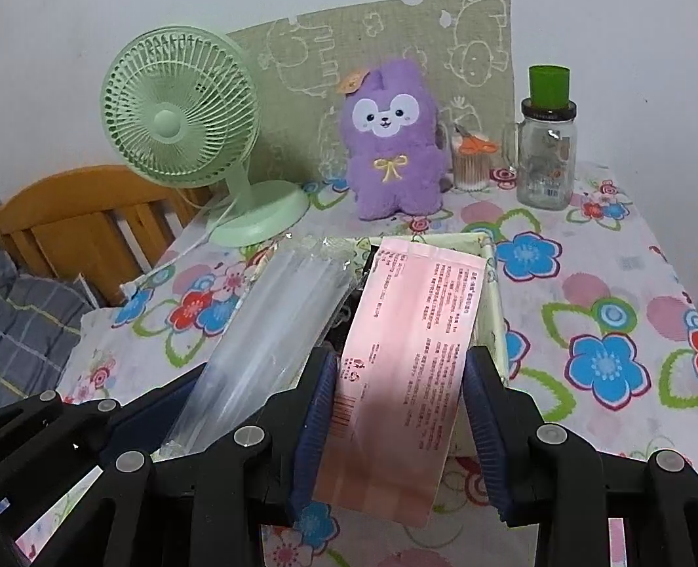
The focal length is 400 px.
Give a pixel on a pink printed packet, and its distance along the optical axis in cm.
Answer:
(409, 339), 12.3 cm

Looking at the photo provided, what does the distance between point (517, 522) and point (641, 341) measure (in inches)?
13.13

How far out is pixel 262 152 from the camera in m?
0.672

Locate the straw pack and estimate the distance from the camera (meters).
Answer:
(265, 332), 0.142 meters

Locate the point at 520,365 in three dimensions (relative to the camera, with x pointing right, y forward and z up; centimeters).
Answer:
(14.6, 32.3, -7.3)

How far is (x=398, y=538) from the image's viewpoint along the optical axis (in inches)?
9.39

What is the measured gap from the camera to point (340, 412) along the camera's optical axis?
121 mm

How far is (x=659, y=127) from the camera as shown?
0.480 m

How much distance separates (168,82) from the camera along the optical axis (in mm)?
384

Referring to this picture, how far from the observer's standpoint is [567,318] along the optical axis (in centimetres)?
34.6

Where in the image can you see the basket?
[491,305]

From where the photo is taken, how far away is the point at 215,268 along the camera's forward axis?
542 millimetres

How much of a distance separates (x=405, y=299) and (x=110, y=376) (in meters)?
0.434

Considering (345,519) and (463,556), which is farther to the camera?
(345,519)

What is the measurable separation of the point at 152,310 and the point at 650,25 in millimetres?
827

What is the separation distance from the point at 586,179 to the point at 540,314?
304 millimetres

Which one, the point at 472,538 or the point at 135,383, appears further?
the point at 135,383

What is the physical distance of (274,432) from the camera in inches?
3.31

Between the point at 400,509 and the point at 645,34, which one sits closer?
the point at 400,509

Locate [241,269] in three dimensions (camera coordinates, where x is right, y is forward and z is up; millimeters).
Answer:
(-144, 526, 17)
